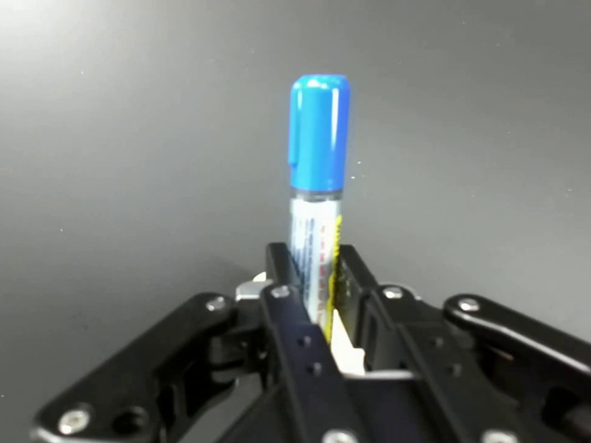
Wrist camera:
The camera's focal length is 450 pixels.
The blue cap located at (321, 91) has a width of 1.9cm.
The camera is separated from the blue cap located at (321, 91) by 14.2cm.
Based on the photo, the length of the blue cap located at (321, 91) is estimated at 3.7cm.
